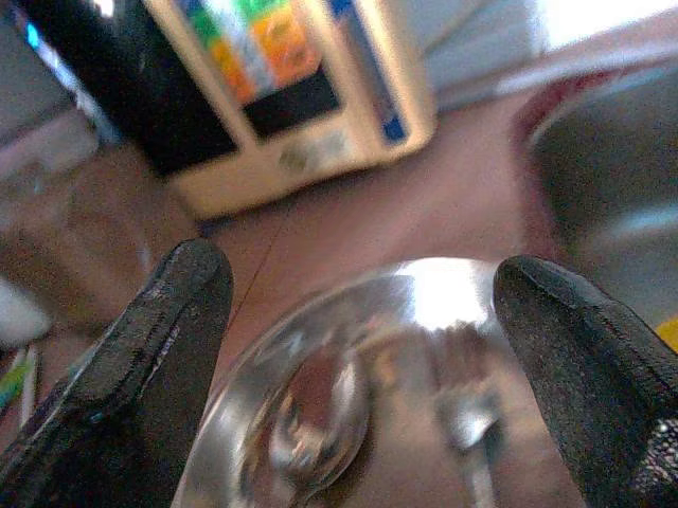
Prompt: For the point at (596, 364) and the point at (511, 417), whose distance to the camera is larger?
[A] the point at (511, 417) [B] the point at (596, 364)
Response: A

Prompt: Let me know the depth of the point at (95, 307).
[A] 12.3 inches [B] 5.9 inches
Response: A

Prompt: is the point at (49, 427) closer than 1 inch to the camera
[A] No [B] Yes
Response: A

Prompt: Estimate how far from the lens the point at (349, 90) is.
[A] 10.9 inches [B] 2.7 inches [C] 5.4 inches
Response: A

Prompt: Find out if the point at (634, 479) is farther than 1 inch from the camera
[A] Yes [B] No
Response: A

